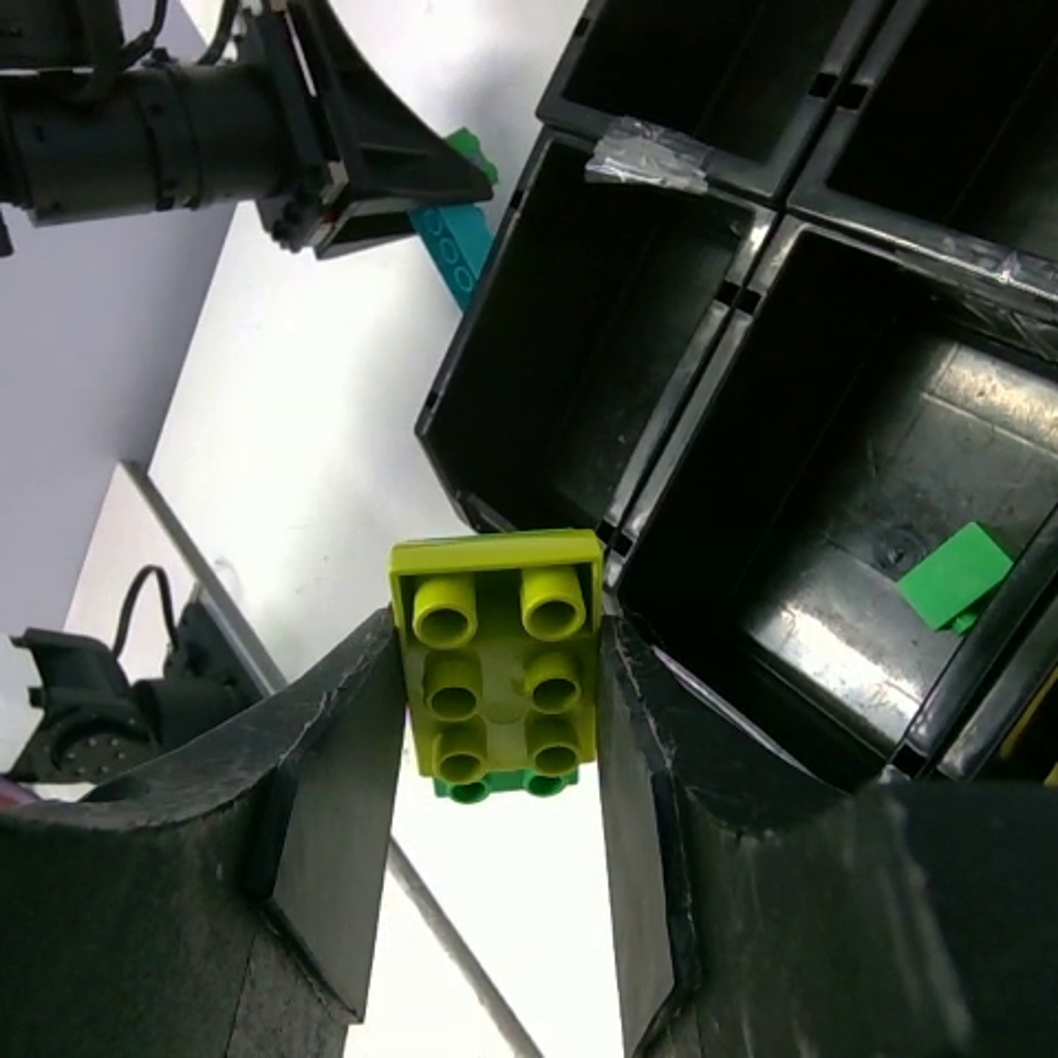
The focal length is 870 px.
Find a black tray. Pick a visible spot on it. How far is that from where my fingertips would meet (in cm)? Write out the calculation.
Where the fingertips would meet: pixel (502, 632), depth ≈ 14.9 cm
Black tray: pixel (876, 408), depth ≈ 31.7 cm
Forward = object depth − fingertip depth = 31.7 − 14.9 = 16.8 cm
Right of the fingertips ≈ 13.1 cm
Down from the fingertips ≈ -6.1 cm
Distance = √(forward² + right² + down²) = √(16.8² + 13.1² + (-6.1)²) = 22.2 cm
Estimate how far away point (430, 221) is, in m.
0.429
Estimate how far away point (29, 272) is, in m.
0.659
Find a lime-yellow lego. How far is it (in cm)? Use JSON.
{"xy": [499, 616], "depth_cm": 14.0}
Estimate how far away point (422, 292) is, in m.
0.505
